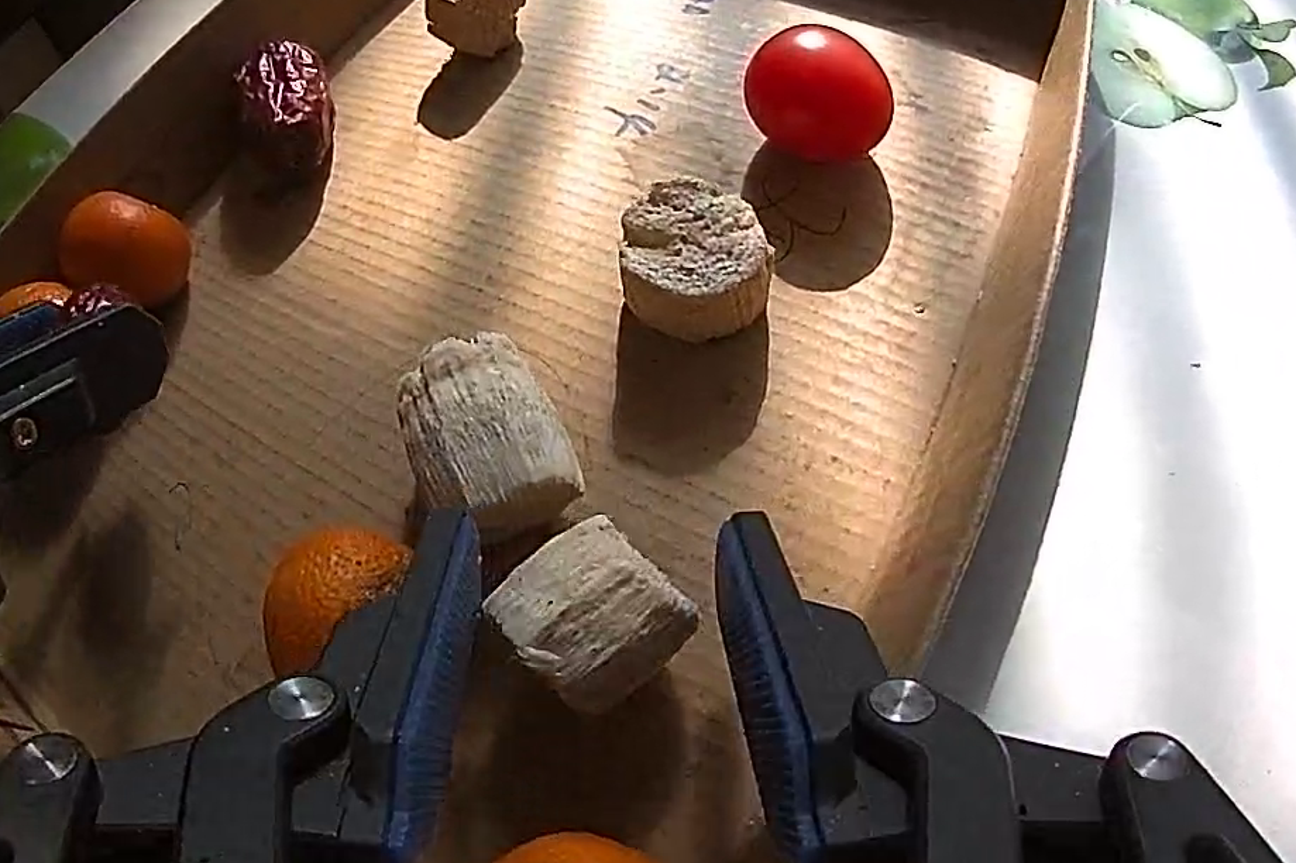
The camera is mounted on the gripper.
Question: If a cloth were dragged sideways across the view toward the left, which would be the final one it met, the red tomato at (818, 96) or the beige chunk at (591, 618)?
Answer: the beige chunk

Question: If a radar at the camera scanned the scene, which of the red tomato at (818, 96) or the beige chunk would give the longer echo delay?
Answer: the red tomato

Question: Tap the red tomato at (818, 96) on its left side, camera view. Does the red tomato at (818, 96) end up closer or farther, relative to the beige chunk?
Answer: farther

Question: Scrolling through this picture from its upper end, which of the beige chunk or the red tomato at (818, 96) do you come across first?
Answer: the red tomato

